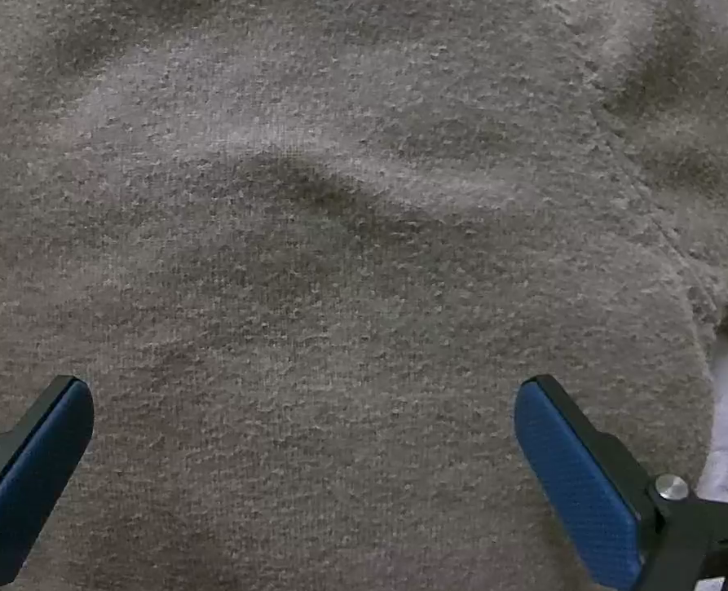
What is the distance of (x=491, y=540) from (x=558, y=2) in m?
0.166

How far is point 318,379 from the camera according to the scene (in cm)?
13.0

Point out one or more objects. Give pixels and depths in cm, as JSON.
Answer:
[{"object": "sweater", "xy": [275, 188], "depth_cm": 13.0}]

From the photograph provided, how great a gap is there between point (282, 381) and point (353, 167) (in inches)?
2.34

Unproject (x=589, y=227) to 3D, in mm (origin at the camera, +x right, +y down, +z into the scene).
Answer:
(66, -18, 135)

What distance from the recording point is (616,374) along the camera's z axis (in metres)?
0.133

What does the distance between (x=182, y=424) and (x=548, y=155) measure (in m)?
0.127

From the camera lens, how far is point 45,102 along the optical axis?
0.126 metres

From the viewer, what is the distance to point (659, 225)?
135 mm

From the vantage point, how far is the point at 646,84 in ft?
0.442

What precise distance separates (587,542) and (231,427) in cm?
9.2

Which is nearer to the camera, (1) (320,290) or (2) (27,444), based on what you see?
(2) (27,444)

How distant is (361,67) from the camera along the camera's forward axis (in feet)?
0.430

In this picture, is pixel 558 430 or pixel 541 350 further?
pixel 541 350

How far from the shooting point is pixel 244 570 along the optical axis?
12.6 cm

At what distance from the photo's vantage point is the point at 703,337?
134mm

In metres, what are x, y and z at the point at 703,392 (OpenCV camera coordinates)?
(0.109, 0.034, 0.132)
